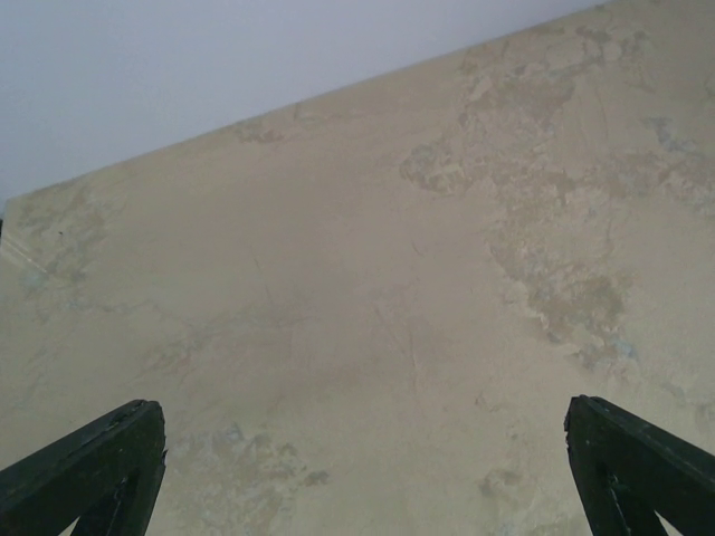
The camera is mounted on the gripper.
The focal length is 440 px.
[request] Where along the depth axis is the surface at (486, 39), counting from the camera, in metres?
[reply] around 0.588 metres
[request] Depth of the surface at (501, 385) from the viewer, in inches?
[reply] around 13.5 inches
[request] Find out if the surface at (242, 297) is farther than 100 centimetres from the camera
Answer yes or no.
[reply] no
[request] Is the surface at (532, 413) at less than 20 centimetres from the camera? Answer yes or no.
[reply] no
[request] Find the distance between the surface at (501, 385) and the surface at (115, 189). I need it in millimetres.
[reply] around 474 millimetres
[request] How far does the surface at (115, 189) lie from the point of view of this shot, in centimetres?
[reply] around 51.4 centimetres
